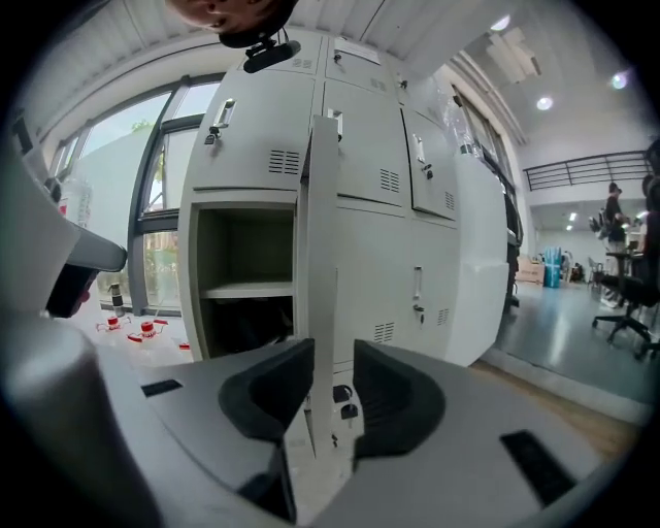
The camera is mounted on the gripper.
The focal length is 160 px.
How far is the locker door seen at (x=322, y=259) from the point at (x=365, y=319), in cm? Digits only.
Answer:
34.2
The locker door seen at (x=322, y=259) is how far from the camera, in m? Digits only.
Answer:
0.107
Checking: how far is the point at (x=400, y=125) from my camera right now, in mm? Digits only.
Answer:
403
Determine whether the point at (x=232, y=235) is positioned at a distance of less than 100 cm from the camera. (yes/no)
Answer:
yes
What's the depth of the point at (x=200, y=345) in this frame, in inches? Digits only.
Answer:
11.2
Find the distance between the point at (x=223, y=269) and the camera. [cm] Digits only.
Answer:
50.5
